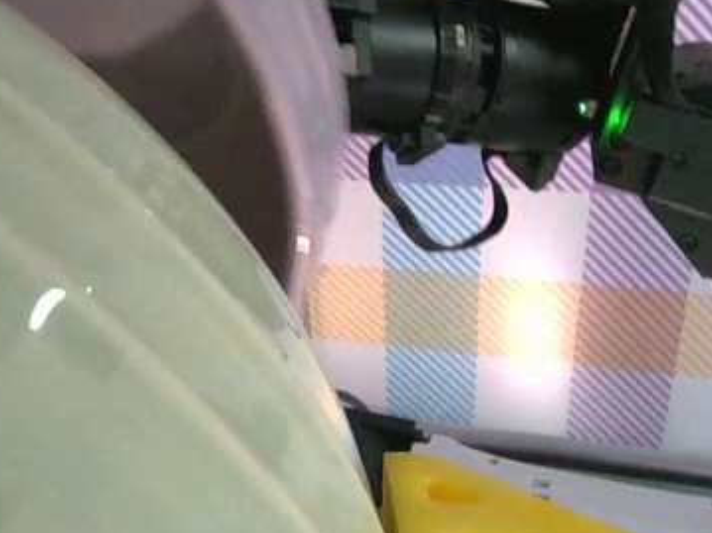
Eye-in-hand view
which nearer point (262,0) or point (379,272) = point (262,0)
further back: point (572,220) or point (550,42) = point (572,220)
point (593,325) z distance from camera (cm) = 70
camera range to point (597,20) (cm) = 27
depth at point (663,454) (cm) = 76
